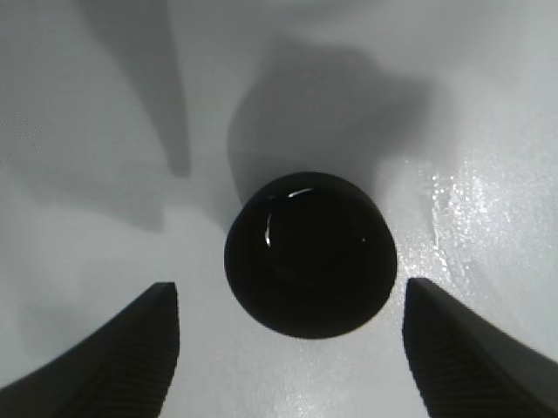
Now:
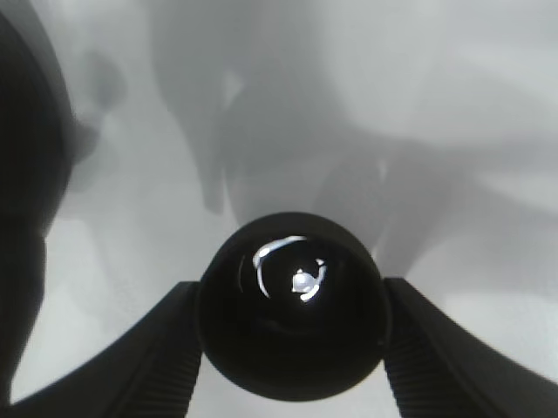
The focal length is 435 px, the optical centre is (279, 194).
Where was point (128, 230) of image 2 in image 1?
out of view
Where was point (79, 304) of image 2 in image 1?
out of view
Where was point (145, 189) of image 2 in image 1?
out of view
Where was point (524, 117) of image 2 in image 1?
out of view
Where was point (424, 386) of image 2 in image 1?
on the gripper
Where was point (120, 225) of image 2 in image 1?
out of view
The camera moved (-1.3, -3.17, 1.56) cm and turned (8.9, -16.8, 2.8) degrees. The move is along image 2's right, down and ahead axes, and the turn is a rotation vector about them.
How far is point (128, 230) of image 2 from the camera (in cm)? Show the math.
Match in image 1: out of view, so can't triangulate
Depth by eye ~ 18.3 cm
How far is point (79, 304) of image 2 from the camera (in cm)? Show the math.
Match in image 1: out of view, so can't triangulate
Depth by eye ~ 20.0 cm
